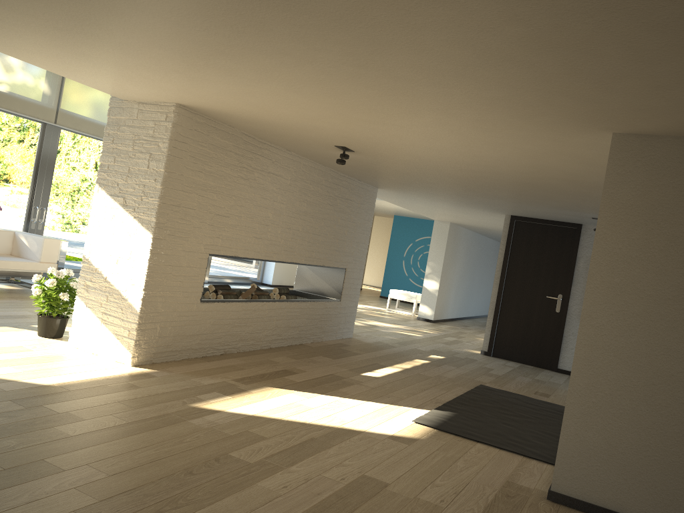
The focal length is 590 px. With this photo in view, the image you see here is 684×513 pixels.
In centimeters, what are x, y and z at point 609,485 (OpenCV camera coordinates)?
(134, 119, 298)

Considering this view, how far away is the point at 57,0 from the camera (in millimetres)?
2531

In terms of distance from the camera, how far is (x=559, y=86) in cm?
252

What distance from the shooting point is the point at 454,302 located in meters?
12.4

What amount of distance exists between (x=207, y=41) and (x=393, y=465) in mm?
2369

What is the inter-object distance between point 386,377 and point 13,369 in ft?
10.2

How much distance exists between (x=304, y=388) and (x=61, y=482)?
92.8 inches

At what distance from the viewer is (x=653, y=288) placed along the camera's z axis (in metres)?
2.95

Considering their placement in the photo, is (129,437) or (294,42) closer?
(294,42)

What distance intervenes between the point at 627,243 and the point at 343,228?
4.18 metres

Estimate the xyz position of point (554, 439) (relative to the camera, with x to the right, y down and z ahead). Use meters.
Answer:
(1.53, 1.38, 4.28)

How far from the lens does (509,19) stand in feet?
6.40

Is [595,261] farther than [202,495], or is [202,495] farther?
[595,261]

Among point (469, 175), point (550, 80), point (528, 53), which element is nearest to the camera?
point (528, 53)

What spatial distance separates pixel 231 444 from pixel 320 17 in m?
2.16

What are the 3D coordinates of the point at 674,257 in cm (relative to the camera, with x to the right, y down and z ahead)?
(164, 4, 292)

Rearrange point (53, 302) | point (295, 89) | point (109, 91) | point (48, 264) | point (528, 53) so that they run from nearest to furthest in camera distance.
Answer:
point (528, 53) < point (295, 89) < point (109, 91) < point (53, 302) < point (48, 264)

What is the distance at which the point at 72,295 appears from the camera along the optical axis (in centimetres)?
494

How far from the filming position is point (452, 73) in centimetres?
259

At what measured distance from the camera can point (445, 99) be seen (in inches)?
119

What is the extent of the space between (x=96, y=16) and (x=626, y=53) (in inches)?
86.8

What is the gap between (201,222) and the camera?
4.75 m

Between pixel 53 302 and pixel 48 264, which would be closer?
pixel 53 302
